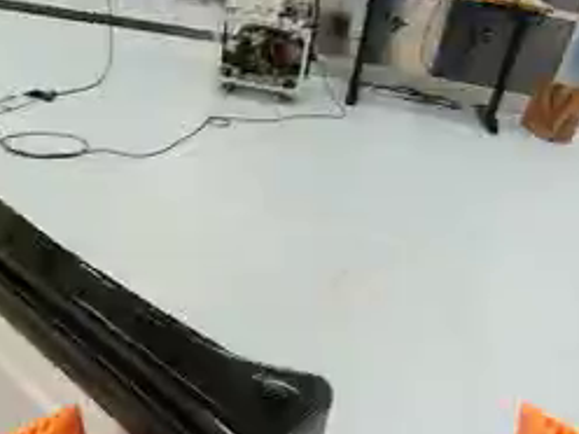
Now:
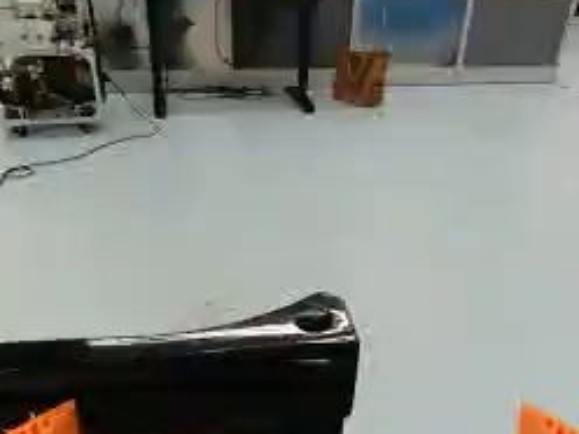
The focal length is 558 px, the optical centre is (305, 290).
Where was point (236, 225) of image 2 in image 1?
[391, 214]
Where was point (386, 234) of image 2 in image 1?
[532, 262]
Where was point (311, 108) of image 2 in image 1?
[495, 129]
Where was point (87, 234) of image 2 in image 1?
[260, 187]
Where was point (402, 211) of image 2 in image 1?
[556, 246]
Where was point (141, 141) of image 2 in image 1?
[327, 120]
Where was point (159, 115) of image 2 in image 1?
[350, 102]
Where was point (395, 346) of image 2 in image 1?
[506, 362]
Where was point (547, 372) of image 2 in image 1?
out of view
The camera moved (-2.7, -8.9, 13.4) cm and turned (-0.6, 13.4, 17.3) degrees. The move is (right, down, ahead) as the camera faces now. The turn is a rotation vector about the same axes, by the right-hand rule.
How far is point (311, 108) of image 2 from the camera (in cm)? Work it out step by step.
Same point in image 1: (495, 129)
Lens distortion: small
Without the rotation = (495, 129) rotated by (0.6, -13.4, -17.3) degrees = (306, 101)
Shift in y = 101 - 108 = -7 px, too small to triangulate
Depth: about 357.1 cm
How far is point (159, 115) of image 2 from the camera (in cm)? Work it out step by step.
Same point in image 1: (350, 102)
Lens distortion: small
Without the rotation = (350, 102) rotated by (0.6, -13.4, -17.3) degrees = (160, 107)
Shift in y = 107 - 115 = -8 px, too small to triangulate
Depth: about 337.1 cm
